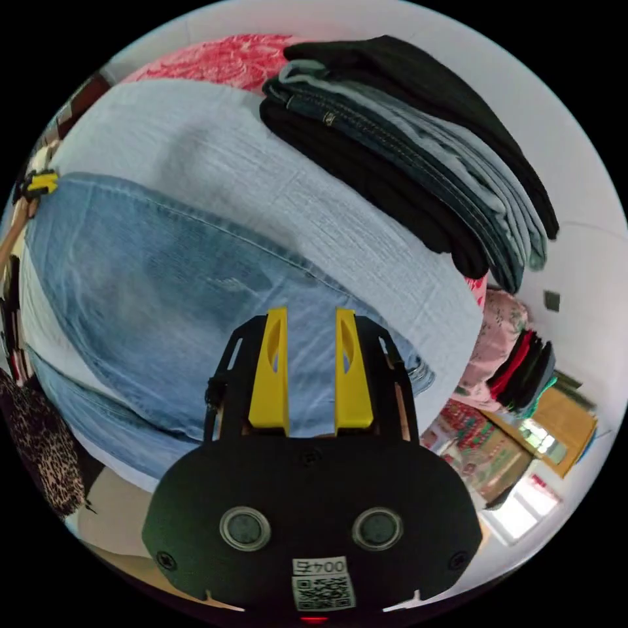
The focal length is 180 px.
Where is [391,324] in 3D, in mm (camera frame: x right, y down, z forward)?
(115, 9, 248)

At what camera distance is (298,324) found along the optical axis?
0.220m

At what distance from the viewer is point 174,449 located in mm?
225

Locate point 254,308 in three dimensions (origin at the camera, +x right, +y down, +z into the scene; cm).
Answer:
(-6.4, -1.1, 20.4)

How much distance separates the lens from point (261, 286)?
0.199 metres

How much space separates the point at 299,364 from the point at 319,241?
15.4 cm

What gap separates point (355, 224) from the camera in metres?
0.203

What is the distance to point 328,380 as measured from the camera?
25.2 cm

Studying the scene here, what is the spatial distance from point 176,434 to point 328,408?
259 mm

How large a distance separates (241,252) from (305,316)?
0.344ft

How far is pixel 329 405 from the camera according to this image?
0.867ft

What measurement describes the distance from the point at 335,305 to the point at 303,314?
0.138ft

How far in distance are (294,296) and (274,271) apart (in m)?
0.037

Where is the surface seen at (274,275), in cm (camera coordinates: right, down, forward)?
(-4.1, -4.7, 19.8)

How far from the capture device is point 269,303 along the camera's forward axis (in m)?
0.206

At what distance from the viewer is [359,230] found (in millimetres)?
206

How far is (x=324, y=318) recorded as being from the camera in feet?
0.740
